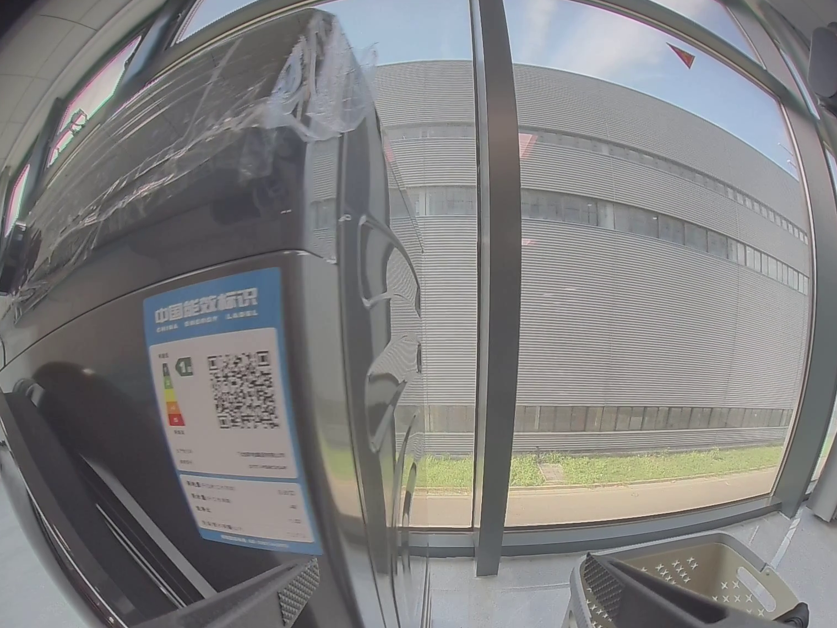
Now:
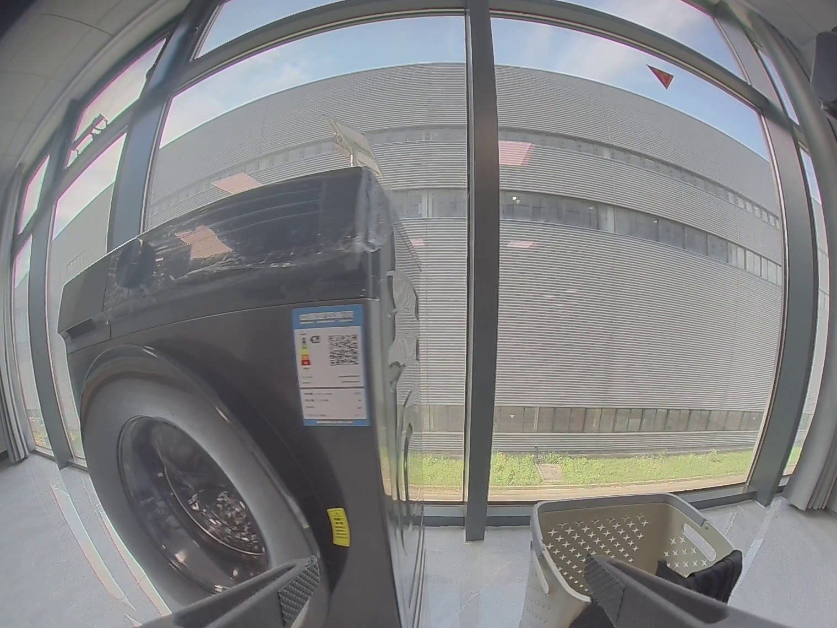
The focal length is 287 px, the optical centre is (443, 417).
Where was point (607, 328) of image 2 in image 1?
[608, 326]
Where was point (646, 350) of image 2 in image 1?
[647, 348]
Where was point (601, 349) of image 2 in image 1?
[602, 347]
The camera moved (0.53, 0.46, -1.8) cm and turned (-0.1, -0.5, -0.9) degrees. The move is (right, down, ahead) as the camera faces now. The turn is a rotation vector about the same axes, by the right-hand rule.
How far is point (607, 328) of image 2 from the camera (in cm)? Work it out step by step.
In image 1: (608, 326)
Lens distortion: too large to triangulate
Depth by eye ≈ 73.7 cm
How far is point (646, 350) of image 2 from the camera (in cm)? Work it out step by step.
In image 1: (647, 348)
Lens distortion: too large to triangulate
Depth by eye ≈ 76.1 cm
